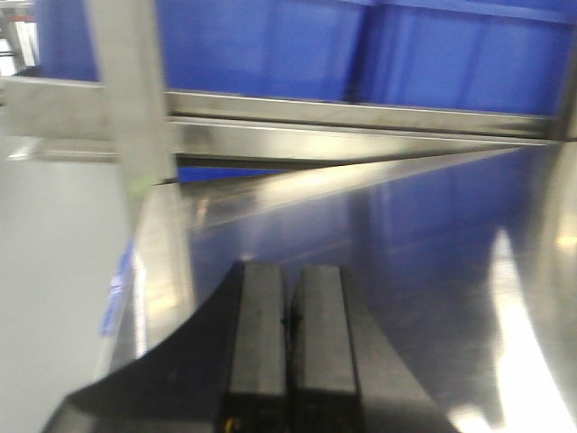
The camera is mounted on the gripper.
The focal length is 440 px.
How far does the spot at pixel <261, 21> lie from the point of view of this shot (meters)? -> about 0.615 meters
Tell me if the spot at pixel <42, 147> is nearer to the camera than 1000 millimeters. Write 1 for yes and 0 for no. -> 1
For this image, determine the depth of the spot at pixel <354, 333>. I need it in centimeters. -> about 8.7 centimeters
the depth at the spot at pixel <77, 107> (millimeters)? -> about 528 millimeters
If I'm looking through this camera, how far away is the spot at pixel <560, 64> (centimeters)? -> about 73.0 centimeters
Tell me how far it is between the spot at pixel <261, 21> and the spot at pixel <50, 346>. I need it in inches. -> about 67.2 inches
